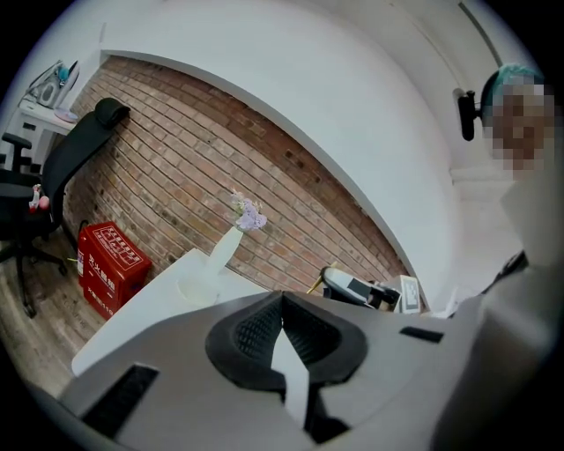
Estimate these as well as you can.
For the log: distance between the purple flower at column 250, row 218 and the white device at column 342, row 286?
approximately 35 cm
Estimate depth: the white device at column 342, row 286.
approximately 18 cm
